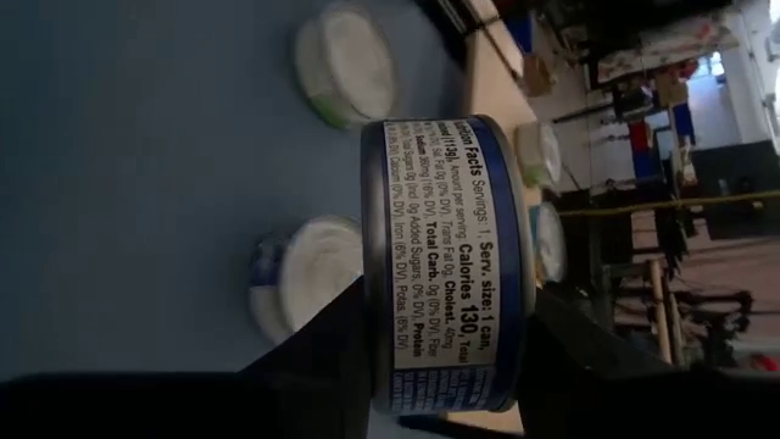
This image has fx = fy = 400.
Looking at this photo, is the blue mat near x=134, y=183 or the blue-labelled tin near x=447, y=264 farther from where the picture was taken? the blue mat
